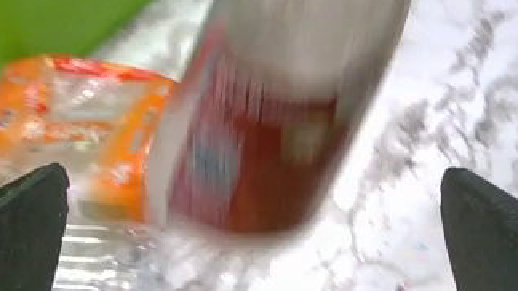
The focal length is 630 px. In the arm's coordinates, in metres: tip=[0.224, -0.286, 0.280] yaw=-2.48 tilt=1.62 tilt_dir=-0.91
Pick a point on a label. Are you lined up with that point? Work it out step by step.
Label: at (264, 151)
Spot straight below the gripper: (253, 188)
Offset right in the image ≈ 0.002 m
Offset up in the image ≈ 0.005 m
Image right, in the arm's axes = (cos(yaw), sin(yaw)) = (cos(-2.48), sin(-2.48)) = (-0.789, -0.614)
Image up, in the arm's axes = (-sin(yaw), cos(yaw)) = (0.614, -0.789)
Move = offset right * image right + offset up * image up = 0.002 * (-0.789, -0.614) + 0.005 * (0.614, -0.789) = (0.001, -0.005) m
Target = tip + move = (0.224, -0.286) + (0.001, -0.005) = (0.225, -0.291) m
Distance to move = sqrt(0.001^2 + (-0.005)^2) = 0.005 m
Lined up (within 0.02 m)? 0.005 < 0.02, so yes
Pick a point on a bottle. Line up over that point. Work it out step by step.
Bottle: at (302, 27)
Spot straight below the gripper: (253, 188)
Offset right in the image ≈ 0.010 m
Offset up in the image ≈ 0.014 m
Image right, in the arm's axes = (cos(yaw), sin(yaw)) = (cos(-2.48), sin(-2.48)) = (-0.789, -0.614)
Image up, in the arm's axes = (-sin(yaw), cos(yaw)) = (0.614, -0.789)
Move = offset right * image right + offset up * image up = 0.010 * (-0.789, -0.614) + 0.014 * (0.614, -0.789) = (0.001, -0.017) m
Target = tip + move = (0.224, -0.286) + (0.001, -0.017) = (0.225, -0.303) m
Distance to move = sqrt(0.001^2 + (-0.017)^2) = 0.017 m
Lined up to begin with (within 0.02 m)? 0.017 < 0.02, so yes
